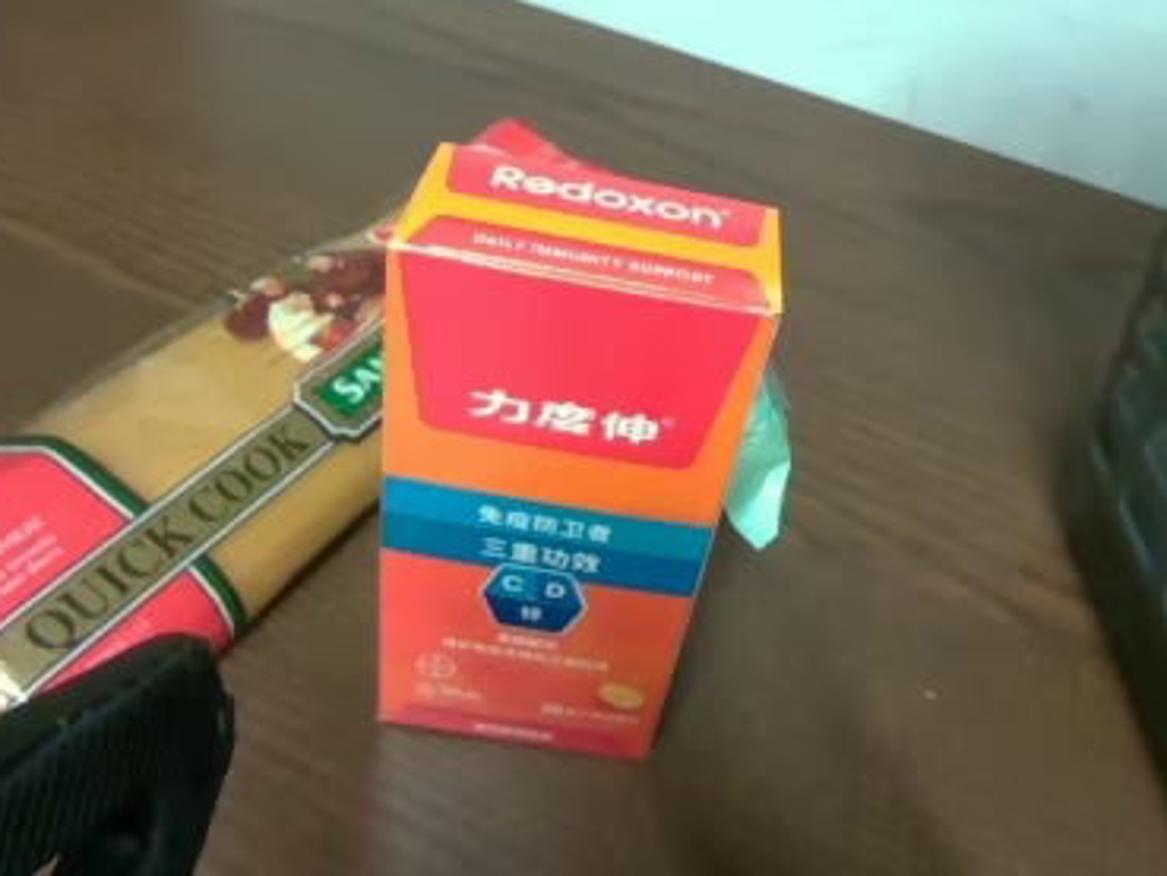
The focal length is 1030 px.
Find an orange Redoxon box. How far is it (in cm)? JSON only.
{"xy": [583, 289], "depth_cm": 17.6}
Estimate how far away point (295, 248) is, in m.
0.40
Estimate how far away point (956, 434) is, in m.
0.39
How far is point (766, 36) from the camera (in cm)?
61.7
